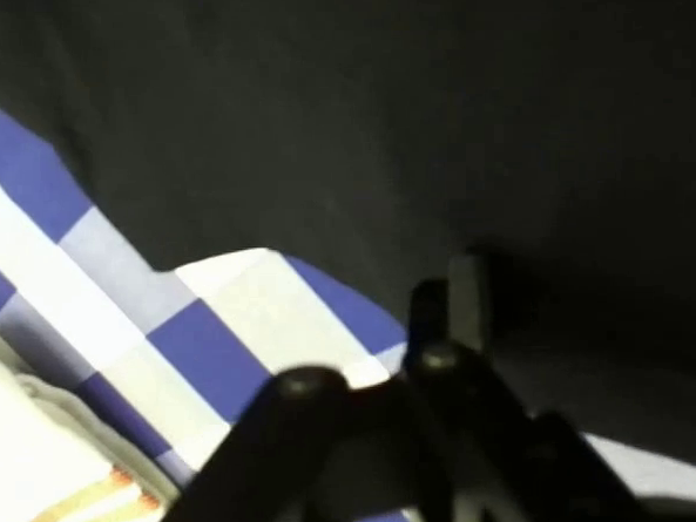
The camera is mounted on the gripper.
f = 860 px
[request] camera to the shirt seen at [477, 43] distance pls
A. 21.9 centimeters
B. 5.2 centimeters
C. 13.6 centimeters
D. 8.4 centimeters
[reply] C
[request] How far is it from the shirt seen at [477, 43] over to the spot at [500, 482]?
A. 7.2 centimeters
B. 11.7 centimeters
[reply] A
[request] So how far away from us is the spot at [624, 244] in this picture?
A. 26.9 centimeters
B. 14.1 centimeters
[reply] B
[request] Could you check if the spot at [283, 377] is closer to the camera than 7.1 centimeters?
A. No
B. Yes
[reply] A
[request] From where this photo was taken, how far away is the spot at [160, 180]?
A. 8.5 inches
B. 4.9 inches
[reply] A
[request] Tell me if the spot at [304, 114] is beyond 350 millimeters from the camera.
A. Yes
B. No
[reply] B
